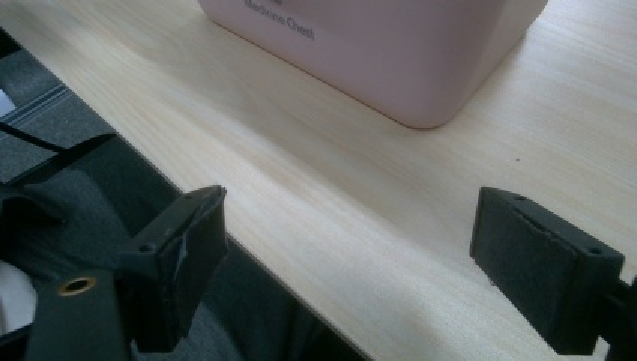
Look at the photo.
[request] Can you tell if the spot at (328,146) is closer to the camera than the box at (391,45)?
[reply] no
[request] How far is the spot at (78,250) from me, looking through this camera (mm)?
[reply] 270 millimetres
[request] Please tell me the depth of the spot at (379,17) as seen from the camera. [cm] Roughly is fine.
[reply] 14 centimetres
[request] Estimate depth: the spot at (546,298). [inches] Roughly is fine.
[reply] 3 inches
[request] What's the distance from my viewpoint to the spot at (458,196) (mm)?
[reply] 160 millimetres
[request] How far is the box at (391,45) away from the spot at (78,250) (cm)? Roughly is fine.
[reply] 29 centimetres
